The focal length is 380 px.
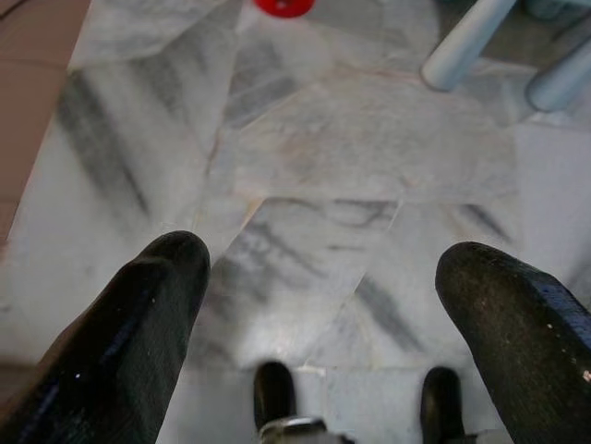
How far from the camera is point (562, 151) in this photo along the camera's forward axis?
0.838 m

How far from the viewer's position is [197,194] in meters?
0.704

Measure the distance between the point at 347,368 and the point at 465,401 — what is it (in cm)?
21.7

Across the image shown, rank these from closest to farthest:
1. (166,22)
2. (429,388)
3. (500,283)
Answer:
(500,283) → (429,388) → (166,22)

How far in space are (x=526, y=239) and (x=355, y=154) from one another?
39.1 cm

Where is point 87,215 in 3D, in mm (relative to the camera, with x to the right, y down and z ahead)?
(-389, -6, 678)

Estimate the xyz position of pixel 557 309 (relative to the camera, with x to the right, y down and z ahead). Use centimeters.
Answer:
(4.4, 1.6, 6.4)

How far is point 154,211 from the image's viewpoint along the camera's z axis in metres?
0.689

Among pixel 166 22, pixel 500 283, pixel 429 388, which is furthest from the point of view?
pixel 166 22

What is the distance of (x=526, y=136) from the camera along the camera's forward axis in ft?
2.740

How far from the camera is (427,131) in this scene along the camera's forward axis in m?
0.805

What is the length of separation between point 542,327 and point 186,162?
0.718 meters

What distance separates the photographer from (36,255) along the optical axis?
0.649 m

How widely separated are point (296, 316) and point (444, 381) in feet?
0.901

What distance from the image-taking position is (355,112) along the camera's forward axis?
0.797 m

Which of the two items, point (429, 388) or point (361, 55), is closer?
point (429, 388)

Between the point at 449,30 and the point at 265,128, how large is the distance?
1.652ft

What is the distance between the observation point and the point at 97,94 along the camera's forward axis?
2.498 ft

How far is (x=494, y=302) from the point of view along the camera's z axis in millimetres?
78

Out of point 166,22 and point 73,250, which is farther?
point 166,22

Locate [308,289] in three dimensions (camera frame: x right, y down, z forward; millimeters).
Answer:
(15, 127, 674)

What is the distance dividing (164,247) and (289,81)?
77.4 centimetres
